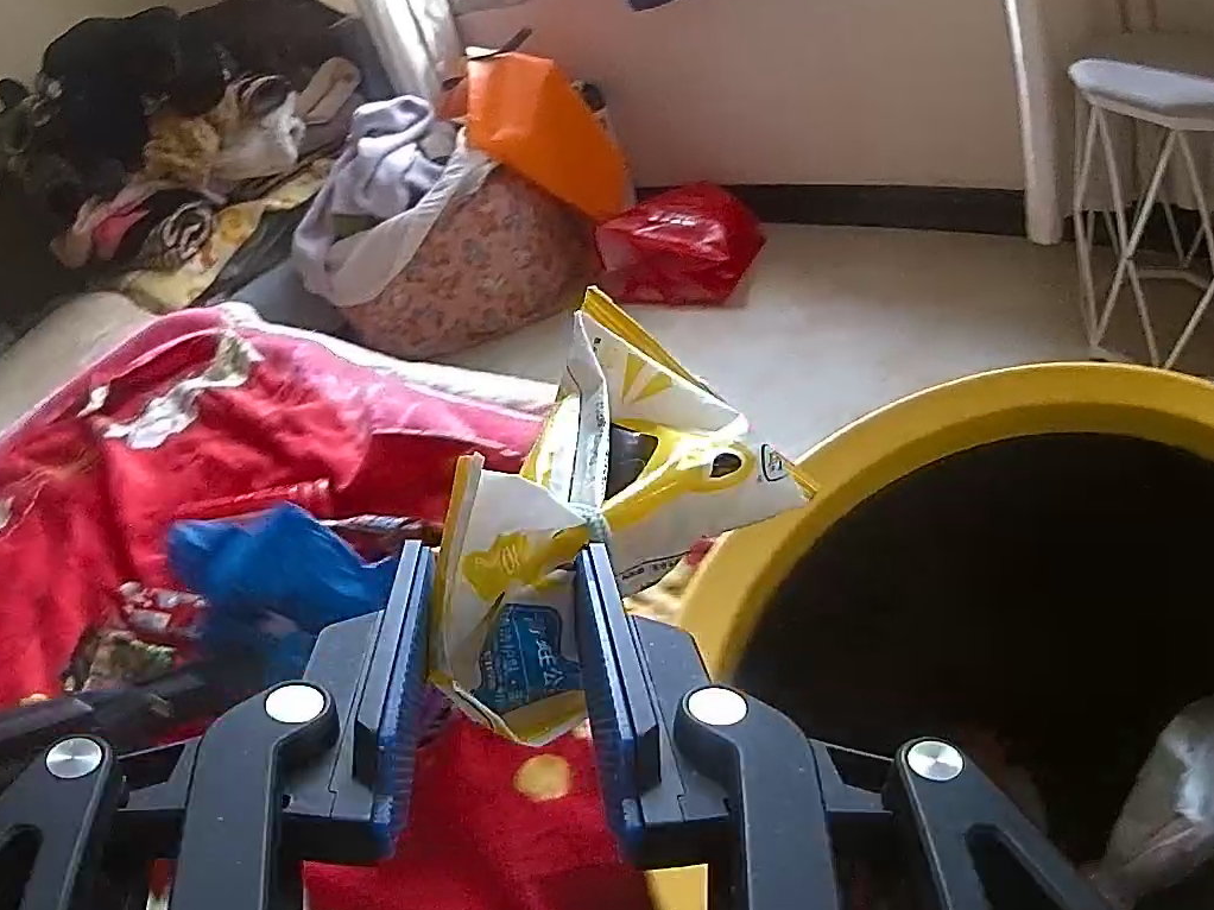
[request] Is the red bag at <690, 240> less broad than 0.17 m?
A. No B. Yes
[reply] A
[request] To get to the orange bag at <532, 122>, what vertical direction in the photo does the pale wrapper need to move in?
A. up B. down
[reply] A
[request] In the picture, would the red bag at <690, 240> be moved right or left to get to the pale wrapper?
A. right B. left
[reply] B
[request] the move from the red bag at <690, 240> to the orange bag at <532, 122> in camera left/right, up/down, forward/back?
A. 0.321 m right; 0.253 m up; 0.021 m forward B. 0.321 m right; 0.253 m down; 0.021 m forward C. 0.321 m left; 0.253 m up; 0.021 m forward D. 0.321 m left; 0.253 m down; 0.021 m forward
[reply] C
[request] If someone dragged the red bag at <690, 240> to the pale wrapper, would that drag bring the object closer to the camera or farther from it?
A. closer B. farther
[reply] A
